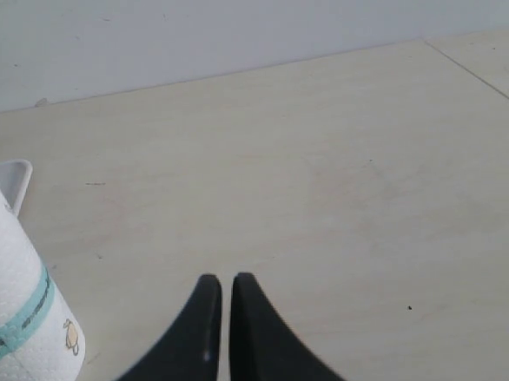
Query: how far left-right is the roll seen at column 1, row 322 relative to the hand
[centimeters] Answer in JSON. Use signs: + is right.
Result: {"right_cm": -12.0}
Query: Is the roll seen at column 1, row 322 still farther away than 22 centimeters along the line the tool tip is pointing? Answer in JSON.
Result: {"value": false}
